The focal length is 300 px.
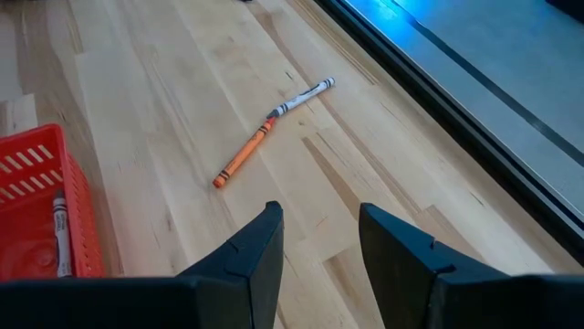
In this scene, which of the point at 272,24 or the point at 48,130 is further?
the point at 272,24

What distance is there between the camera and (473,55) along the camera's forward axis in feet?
5.96

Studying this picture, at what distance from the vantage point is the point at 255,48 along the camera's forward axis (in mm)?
364

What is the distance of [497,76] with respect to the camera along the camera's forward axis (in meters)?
1.72

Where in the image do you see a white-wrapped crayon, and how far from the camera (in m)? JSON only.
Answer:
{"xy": [301, 96], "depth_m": 0.317}

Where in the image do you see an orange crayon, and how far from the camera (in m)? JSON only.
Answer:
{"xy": [242, 153], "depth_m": 0.273}

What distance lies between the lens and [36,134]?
0.21m

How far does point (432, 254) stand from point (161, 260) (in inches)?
8.47

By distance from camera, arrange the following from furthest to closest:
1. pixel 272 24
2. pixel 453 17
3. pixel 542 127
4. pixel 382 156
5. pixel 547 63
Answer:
pixel 453 17 → pixel 547 63 → pixel 542 127 → pixel 272 24 → pixel 382 156

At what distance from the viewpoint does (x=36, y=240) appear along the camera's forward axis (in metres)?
0.23

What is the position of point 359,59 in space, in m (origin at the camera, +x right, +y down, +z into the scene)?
(0.075, -0.130, 0.363)

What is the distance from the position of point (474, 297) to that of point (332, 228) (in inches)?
7.88

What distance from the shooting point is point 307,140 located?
0.962 feet

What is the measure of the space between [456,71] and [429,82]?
1.68 m

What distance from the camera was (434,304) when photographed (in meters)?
0.06

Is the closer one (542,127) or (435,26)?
(542,127)

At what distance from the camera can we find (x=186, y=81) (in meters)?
0.33

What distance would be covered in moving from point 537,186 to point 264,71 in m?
0.29

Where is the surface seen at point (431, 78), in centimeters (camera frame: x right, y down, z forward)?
(14.7, -9.6, 32.4)
